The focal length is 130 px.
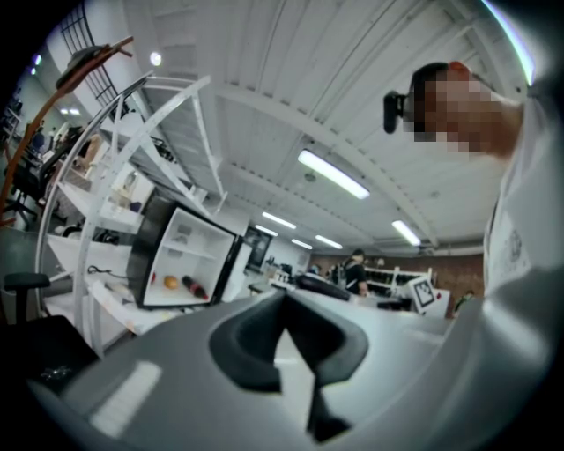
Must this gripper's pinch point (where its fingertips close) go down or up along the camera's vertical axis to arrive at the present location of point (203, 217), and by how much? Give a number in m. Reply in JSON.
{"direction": "up", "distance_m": 0.090}

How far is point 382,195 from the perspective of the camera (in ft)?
6.99

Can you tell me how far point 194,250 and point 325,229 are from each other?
450.6 cm

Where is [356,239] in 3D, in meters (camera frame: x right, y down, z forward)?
(2.625, 0.499, 4.398)

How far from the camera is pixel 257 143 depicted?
209.3 cm

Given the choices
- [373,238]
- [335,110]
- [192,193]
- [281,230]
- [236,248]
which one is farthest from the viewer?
[281,230]

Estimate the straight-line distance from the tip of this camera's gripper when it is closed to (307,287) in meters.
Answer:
0.15

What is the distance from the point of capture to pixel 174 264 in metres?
0.62

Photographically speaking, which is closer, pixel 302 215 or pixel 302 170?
pixel 302 170

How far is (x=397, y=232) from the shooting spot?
3088mm

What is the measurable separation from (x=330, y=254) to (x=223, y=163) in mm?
5405

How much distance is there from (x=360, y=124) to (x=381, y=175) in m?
0.87

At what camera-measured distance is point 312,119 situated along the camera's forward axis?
137.9cm

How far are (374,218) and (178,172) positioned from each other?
622.8 centimetres

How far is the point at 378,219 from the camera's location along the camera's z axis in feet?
9.61

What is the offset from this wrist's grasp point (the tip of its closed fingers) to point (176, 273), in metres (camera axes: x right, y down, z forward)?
(-0.634, 0.232, 0.525)

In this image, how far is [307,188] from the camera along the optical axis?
9.509 ft

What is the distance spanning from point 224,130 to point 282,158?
1.16 m

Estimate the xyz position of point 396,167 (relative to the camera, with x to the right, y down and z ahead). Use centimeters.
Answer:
(163.9, -83.7, 149.7)

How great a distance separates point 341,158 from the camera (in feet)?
5.95

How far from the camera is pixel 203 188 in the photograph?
6.793 ft

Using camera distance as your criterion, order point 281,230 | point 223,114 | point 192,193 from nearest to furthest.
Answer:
point 223,114, point 192,193, point 281,230

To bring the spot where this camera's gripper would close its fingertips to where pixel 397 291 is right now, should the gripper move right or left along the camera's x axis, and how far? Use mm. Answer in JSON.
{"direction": "right", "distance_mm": 243}

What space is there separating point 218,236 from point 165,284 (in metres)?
0.41

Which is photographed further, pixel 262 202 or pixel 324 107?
pixel 262 202

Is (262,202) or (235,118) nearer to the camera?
(235,118)

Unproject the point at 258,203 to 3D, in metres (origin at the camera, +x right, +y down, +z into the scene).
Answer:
(-0.887, -0.775, 4.727)
